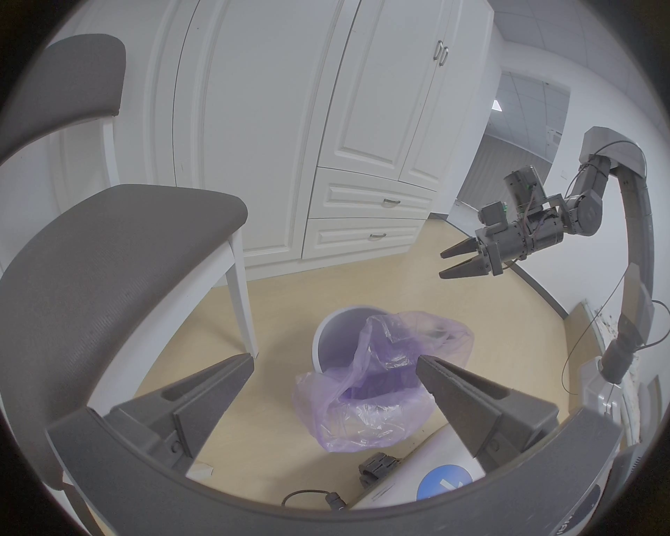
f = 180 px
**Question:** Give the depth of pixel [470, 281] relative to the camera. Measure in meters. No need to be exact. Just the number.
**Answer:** 1.12

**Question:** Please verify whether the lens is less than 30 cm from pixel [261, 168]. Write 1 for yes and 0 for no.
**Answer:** 0

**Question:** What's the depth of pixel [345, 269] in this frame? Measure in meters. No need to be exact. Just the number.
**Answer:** 0.89

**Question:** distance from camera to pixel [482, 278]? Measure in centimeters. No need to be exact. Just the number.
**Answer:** 121

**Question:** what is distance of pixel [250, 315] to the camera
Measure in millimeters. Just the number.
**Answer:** 359

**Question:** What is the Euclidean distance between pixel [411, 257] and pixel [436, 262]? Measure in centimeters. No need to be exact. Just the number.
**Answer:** 21

